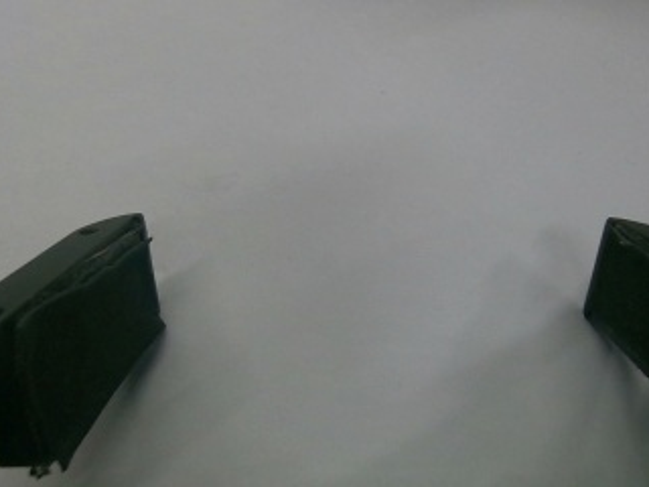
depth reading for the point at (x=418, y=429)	8.7 centimetres
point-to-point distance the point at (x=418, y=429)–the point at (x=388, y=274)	3.4 centimetres
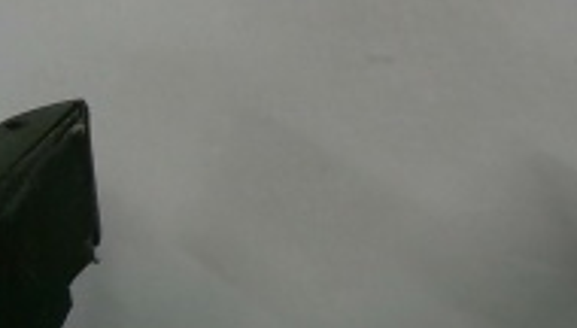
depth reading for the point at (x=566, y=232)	13.1 centimetres
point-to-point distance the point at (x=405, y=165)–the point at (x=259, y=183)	3.0 centimetres
